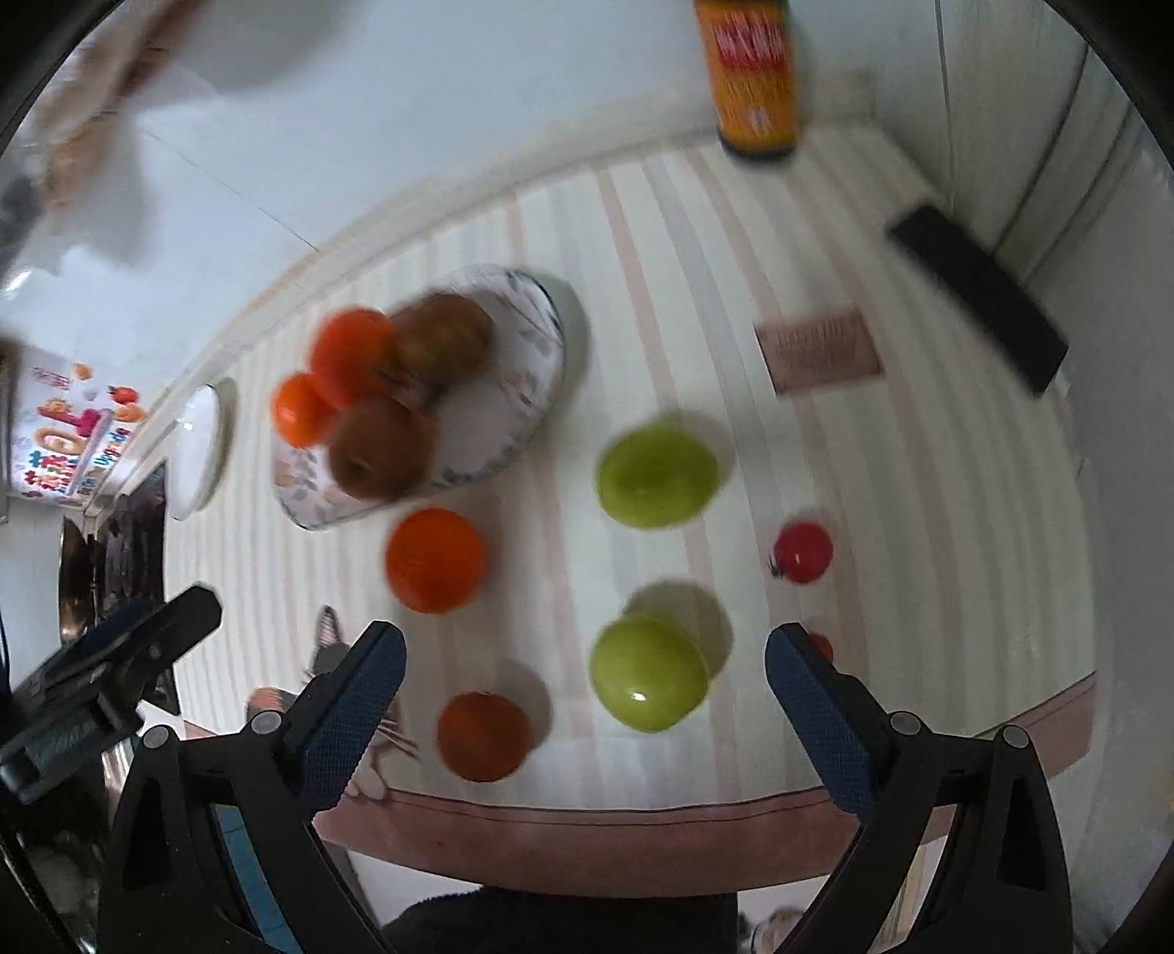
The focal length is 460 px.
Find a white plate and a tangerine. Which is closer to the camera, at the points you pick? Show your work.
White plate: pixel (202, 435), depth ≈ 43.1 cm
Tangerine: pixel (434, 561), depth ≈ 24.1 cm
Comparison: 24.1 < 43.1
Closer: tangerine
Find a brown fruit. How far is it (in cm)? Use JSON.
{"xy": [381, 445], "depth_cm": 24.6}
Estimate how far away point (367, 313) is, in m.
0.270
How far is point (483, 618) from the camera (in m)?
0.275
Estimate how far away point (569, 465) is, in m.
0.274
